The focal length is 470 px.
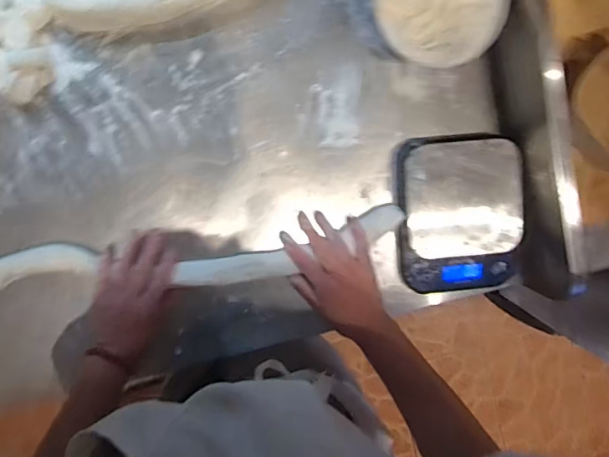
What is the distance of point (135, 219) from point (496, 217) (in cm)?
45.4

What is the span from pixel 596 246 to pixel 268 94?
501mm

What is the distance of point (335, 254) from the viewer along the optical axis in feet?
1.973

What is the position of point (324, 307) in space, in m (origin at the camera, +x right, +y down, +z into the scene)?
(0.025, 0.098, 0.603)

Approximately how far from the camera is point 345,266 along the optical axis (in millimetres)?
599

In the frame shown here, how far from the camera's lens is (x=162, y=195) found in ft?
1.912

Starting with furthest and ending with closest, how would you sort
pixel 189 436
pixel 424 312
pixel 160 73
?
pixel 424 312 > pixel 160 73 > pixel 189 436

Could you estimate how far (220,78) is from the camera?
1.871ft

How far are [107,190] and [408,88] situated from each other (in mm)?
398

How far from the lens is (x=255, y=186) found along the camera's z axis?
0.601 meters

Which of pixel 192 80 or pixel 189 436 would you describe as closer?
pixel 189 436

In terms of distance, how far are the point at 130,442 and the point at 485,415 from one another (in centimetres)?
138.7

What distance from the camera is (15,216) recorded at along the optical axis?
0.560m

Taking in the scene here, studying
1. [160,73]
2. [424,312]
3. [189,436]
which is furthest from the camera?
[424,312]

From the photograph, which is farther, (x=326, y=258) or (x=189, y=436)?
(x=326, y=258)

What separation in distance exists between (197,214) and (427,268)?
0.304 metres

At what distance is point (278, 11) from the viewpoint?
557 millimetres

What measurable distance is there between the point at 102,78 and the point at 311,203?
301 millimetres

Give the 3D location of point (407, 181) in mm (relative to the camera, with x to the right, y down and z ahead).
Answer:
(129, -60, 599)

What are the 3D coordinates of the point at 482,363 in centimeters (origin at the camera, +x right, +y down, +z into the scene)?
(52.4, 39.6, 146.2)

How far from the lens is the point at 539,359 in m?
1.454

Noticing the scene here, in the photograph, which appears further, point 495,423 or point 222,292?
point 495,423

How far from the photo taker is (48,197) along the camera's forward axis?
0.562 metres
